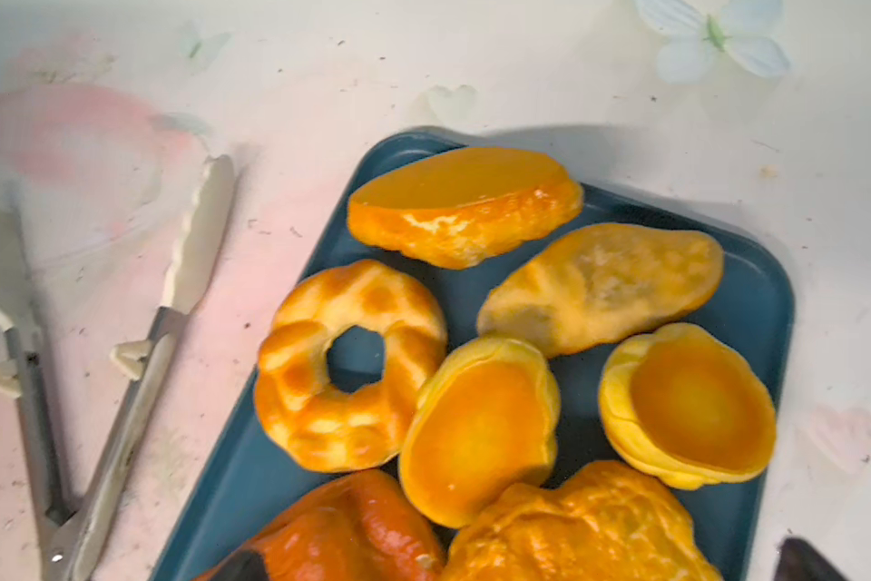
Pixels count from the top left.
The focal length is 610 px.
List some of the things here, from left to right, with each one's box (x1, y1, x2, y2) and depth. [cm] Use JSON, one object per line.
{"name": "donut", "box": [254, 260, 446, 473], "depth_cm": 31.0}
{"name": "orange-brown pastry", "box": [347, 147, 583, 270], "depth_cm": 31.2}
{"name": "orange-brown pastry", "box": [399, 337, 561, 528], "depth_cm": 27.7}
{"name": "orange-brown pastry", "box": [477, 223, 724, 357], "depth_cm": 31.3}
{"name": "orange-brown pastry", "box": [599, 323, 776, 490], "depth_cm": 27.6}

